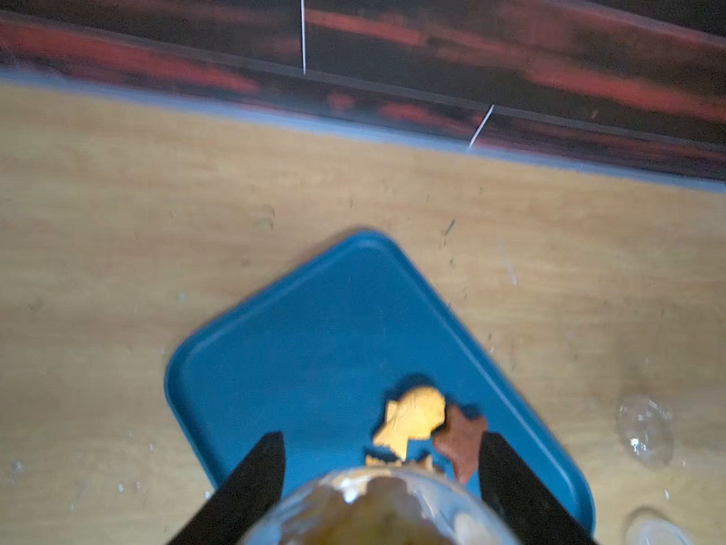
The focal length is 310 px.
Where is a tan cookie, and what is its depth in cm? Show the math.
Position in the image: (415, 415)
Edges: (385, 445), (436, 389)
Size in the image = sqrt((436 - 385)^2 + (445 - 389)^2) = 76 px
Actual size: about 5.6 cm
Distance = focal length * actual size / size in the image = 310 * 5.6 / 76 = 22.8 cm
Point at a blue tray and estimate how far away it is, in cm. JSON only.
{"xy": [300, 364], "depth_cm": 25.2}
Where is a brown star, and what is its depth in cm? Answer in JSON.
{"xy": [458, 441], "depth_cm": 23.5}
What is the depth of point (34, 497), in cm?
19.2
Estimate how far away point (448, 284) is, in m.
0.312
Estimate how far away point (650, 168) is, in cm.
47.5
